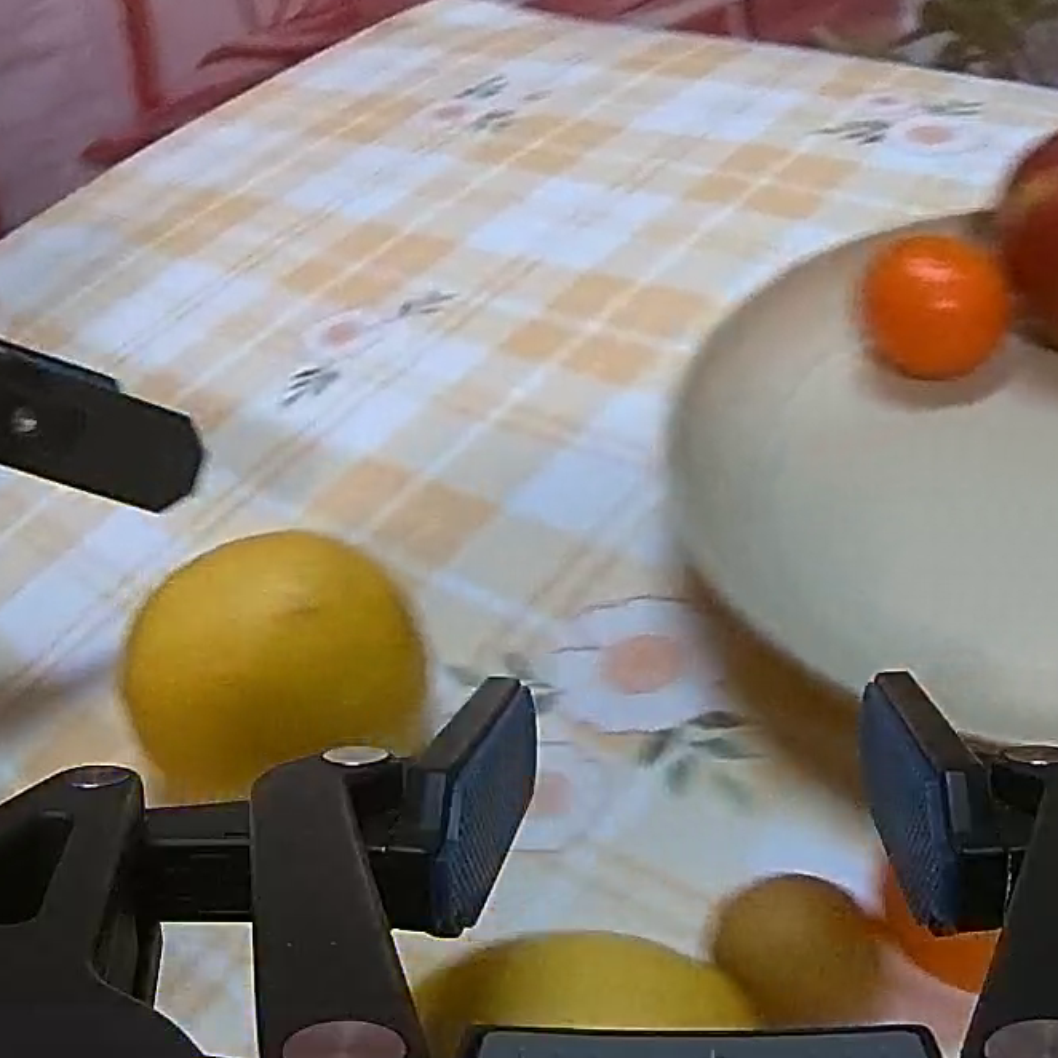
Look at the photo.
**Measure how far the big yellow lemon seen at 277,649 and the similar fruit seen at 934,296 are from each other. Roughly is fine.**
18 cm

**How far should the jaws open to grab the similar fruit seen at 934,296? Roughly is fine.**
4 cm

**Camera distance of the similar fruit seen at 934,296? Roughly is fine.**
29 cm

